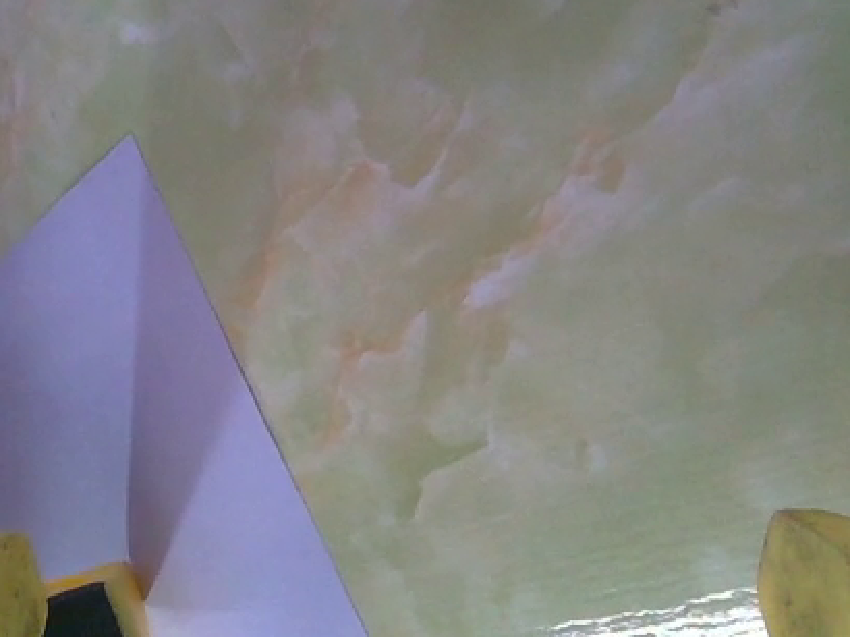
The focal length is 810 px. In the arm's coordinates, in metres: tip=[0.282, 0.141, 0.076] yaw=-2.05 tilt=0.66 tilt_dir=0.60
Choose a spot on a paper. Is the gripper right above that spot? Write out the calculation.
Paper: at (75, 409)
Where the gripper would land: (599, 400)
Offset right in the image ≈ -0.153 m
Offset up in the image ≈ -0.027 m
Image right, in the arm's axes = (cos(yaw), sin(yaw)) = (cos(-2.05), sin(-2.05)) = (-0.461, -0.887)
Image up, in the arm's axes = (-sin(yaw), cos(yaw)) = (0.887, -0.461)
Move = offset right × image right + offset up × image up = -0.153 × (-0.461, -0.887) + (-0.027) × (0.887, -0.461) = (0.047, 0.148) m
Goal = tip + move = (0.282, 0.141) + (0.047, 0.148) = (0.329, 0.289) m
Distance to move = √(0.047² + 0.148²) = 0.155 m
Lined up (within 0.02 m)? 0.155 ≥ 0.02, so no
